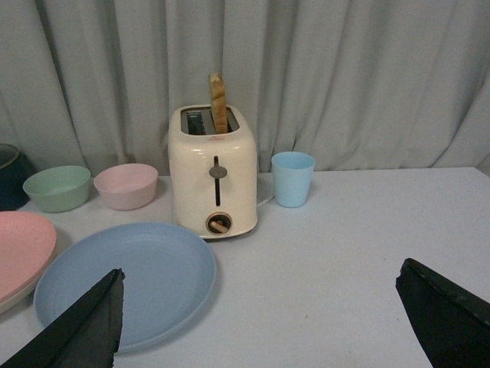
Operator: I need to line up with the blue plate at (x=167, y=265). How far sideways? In metres, please. Just the number. Count right as positive.
Robot: -0.084
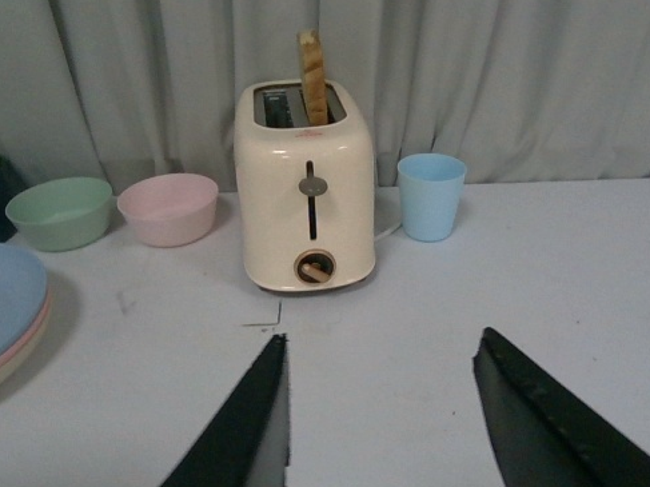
Operator: I need to line up with the cream two-slot toaster at (x=304, y=175). How far sideways? In metres, please. Just the number. Use signs: + is right.
Robot: -0.019
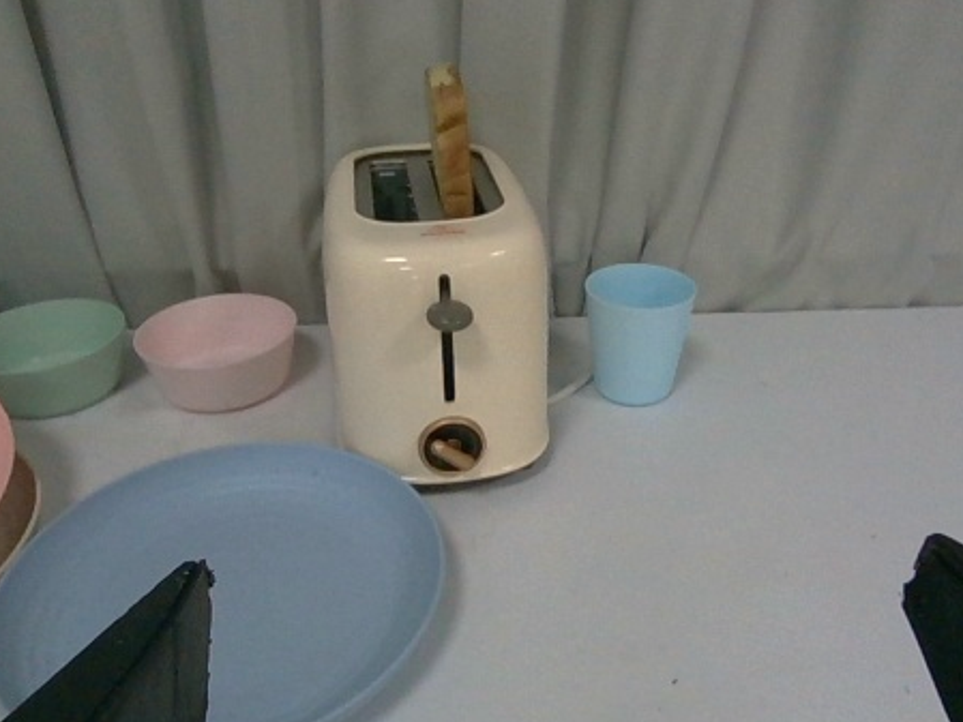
Operator: I need to line up with the cream two-slot toaster at (x=438, y=301). How far sideways? In metres, please. Just the number. Count right as positive.
Robot: -0.019
